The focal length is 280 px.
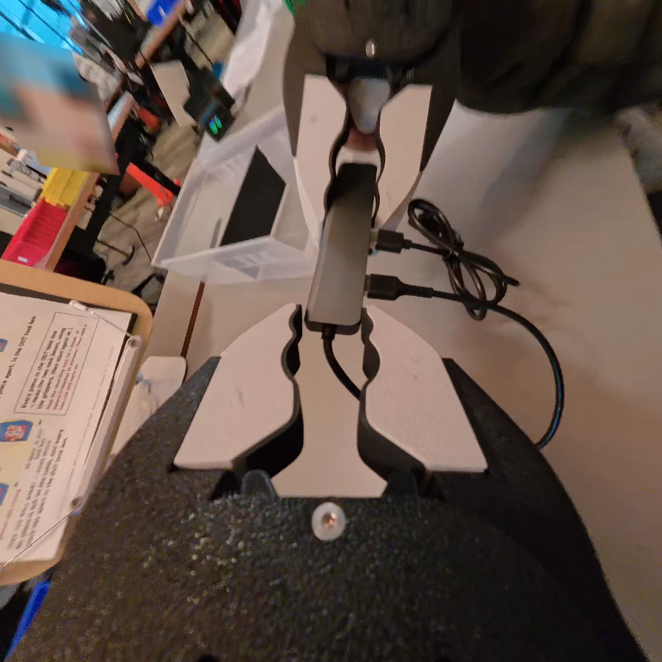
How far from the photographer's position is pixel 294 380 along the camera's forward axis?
8.3 cm

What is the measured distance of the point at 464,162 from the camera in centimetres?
30.4

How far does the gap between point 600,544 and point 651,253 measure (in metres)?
0.196

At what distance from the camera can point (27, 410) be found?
0.321m

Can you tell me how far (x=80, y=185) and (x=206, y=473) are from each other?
2.059m

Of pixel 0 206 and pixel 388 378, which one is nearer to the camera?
pixel 388 378

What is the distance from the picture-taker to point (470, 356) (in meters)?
0.239

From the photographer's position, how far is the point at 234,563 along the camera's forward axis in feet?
0.144

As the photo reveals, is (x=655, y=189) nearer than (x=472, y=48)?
No

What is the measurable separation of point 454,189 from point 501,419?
11.91 inches

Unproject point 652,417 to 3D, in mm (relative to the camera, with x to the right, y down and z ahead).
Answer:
(198, 53, 171)

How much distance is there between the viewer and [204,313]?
1.656 ft

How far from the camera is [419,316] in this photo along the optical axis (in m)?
0.277

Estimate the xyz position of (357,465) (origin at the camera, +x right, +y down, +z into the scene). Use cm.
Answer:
(2.4, 12.7, 26.1)

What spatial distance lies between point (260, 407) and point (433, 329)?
0.735 feet

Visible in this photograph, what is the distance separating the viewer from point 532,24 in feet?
0.586

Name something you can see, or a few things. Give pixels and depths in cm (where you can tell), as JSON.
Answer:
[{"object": "clear plastic bin", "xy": [232, 232]}, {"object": "grey USB hub", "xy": [340, 250], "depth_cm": 15.6}, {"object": "printed sheet", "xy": [53, 394], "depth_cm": 33.6}, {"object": "white table", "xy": [537, 232], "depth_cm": 24.1}, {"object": "tied black coil", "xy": [458, 258], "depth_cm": 17.4}]

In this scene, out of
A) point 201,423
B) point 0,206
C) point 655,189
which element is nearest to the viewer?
point 201,423
